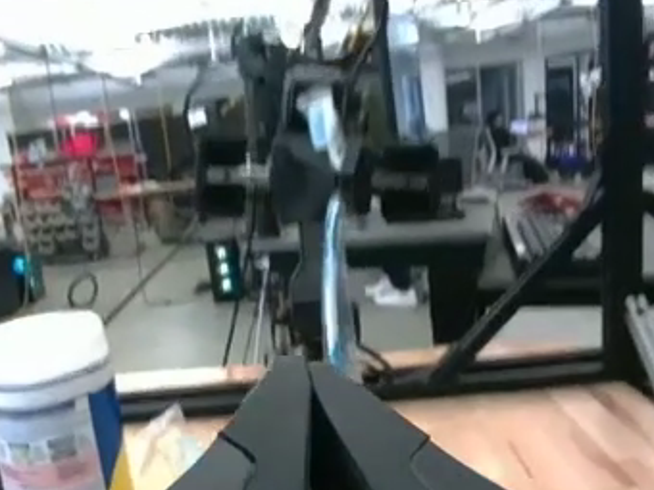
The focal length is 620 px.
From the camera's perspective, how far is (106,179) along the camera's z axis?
448.6cm

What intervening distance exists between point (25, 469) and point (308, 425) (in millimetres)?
465

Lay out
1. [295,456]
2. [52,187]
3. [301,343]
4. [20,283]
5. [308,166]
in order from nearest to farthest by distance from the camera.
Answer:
1. [295,456]
2. [308,166]
3. [301,343]
4. [20,283]
5. [52,187]

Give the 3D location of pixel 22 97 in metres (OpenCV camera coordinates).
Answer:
(-2.197, -1.073, 4.300)

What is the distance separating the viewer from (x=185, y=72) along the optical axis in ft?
14.637

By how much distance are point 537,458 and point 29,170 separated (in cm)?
450.2

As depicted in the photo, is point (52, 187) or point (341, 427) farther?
point (52, 187)

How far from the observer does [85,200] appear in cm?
446.3

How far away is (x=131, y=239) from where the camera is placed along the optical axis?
457.2 cm

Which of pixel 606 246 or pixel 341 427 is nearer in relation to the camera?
pixel 341 427

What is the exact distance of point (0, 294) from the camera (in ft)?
11.231

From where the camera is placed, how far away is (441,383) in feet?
2.572

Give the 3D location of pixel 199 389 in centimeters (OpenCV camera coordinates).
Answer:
(-17.1, 19.2, 81.0)

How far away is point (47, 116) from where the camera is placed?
4.354 m

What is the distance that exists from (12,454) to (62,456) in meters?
0.041

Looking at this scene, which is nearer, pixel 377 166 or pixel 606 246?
pixel 377 166

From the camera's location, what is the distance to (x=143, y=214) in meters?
4.562

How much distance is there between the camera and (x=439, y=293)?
3.549 ft

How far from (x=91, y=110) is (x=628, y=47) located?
4.289 m

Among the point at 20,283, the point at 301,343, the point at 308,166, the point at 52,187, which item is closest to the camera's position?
the point at 308,166

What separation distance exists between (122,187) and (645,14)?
4237 millimetres

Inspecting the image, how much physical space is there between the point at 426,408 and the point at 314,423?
0.701 meters

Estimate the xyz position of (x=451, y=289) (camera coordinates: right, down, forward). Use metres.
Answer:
(0.204, 0.076, 1.080)
